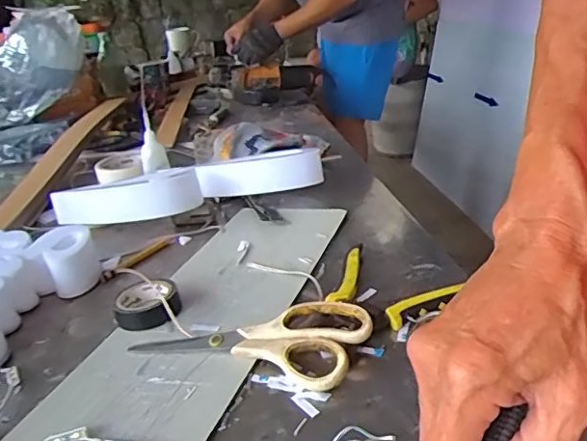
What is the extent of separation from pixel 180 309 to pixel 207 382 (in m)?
0.102

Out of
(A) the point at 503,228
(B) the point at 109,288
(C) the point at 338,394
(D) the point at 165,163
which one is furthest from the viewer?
(D) the point at 165,163

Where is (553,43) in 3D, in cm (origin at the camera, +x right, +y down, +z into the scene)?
(15.6, -10.5, 32.2)

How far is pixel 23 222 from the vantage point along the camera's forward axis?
71.8cm

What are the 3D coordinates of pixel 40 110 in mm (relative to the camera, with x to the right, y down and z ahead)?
(-569, -249, 1272)

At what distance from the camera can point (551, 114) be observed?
29.4 centimetres

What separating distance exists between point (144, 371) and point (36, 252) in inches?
7.84

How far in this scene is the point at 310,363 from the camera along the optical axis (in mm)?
409

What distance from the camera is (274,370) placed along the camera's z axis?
0.413 meters

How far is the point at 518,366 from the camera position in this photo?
8.81 inches

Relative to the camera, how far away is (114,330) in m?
0.475

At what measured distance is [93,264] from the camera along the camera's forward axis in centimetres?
58.1

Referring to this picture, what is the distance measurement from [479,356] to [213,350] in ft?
0.827

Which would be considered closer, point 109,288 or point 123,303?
point 123,303

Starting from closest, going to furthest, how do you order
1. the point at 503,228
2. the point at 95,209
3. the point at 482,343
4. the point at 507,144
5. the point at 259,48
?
the point at 482,343, the point at 503,228, the point at 95,209, the point at 259,48, the point at 507,144

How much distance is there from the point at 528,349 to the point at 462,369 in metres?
0.030

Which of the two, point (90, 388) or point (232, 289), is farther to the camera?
point (232, 289)

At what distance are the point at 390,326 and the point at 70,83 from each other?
1.094 meters

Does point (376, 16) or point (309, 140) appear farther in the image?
point (376, 16)

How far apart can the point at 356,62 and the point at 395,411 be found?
162.7 cm

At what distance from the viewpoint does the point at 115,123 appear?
3.812ft

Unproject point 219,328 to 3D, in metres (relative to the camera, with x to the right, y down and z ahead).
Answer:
(-0.061, 0.090, 0.460)

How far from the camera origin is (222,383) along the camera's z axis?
39.8 centimetres
